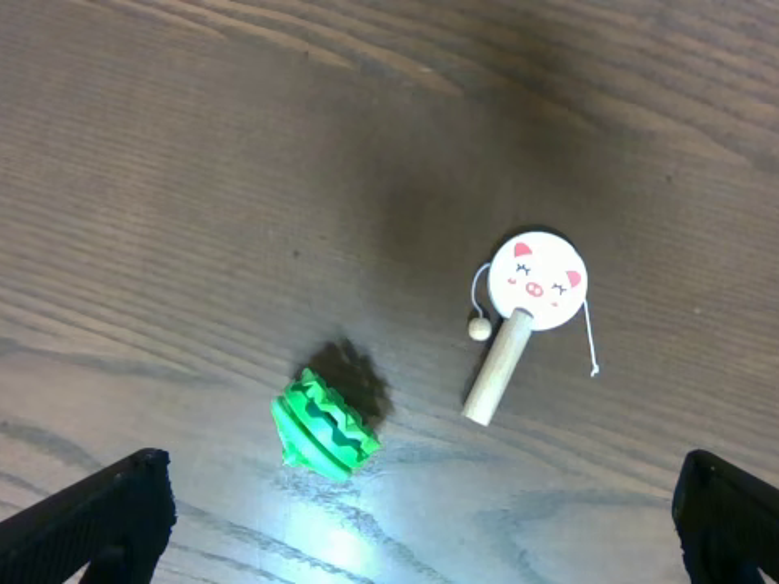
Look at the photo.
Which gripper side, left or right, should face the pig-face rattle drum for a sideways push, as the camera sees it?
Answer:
Right.
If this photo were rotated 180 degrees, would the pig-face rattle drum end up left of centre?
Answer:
Yes.
